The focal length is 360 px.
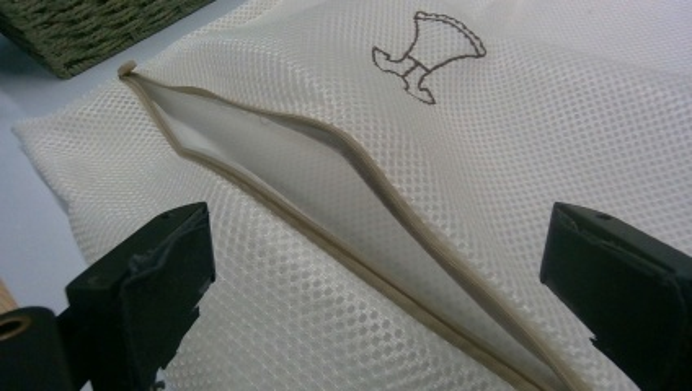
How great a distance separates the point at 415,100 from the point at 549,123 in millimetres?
74

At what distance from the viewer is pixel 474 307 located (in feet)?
0.423

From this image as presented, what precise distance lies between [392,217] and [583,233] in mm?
71

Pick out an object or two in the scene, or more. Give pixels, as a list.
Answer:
- slit [327,202]

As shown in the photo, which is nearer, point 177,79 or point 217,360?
point 217,360

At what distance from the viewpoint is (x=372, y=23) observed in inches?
8.26

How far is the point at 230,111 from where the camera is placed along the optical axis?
190 millimetres

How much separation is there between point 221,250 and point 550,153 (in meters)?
0.166

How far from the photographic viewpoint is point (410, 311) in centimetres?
12.4

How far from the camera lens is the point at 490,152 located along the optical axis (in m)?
0.185

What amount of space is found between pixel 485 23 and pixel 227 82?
17.4cm

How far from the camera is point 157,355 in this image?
6.7 cm

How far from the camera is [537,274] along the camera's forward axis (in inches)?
5.76

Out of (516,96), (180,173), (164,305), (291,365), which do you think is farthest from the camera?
(516,96)

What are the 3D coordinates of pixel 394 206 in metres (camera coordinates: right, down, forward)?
(0.018, 0.004, 0.135)

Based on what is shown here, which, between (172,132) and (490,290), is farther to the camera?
(172,132)

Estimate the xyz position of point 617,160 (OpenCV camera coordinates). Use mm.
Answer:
(137, -17, 177)

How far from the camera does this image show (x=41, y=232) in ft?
0.630
